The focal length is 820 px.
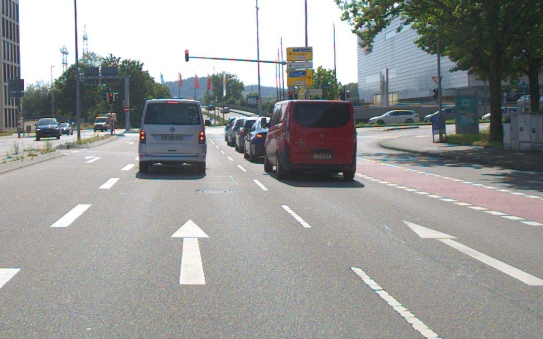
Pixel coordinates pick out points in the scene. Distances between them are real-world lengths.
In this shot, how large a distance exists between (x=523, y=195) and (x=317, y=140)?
215 inches

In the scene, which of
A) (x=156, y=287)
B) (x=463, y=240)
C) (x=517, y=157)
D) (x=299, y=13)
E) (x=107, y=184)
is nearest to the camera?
(x=156, y=287)

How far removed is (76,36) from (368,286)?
1470 inches

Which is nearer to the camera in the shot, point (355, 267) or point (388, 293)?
point (388, 293)

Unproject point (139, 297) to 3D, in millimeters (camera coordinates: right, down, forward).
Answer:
(-1121, 1036, 6926)

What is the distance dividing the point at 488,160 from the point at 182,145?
12338 millimetres

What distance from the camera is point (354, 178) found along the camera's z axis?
21016mm

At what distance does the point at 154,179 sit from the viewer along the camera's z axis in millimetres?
19679

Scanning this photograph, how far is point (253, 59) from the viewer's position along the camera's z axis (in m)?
62.2

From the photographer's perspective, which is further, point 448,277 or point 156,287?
point 448,277

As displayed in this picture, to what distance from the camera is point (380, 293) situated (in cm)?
730

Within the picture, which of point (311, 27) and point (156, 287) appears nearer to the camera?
point (156, 287)

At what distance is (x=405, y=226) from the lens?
11.8 meters

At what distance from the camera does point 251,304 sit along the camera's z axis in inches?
269

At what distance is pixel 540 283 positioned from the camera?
797cm

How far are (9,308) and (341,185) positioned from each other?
41.7 ft

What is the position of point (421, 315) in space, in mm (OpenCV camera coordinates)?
(1188, 1104, 6717)

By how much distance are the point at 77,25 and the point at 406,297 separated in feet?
124

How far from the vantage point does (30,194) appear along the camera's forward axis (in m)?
15.5

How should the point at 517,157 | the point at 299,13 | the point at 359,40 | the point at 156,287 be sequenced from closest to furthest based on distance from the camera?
1. the point at 156,287
2. the point at 517,157
3. the point at 359,40
4. the point at 299,13

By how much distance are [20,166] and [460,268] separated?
17.7 m

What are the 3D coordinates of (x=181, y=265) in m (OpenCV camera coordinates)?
(-0.92, 0.94, 8.36)

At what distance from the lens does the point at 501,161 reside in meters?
27.7
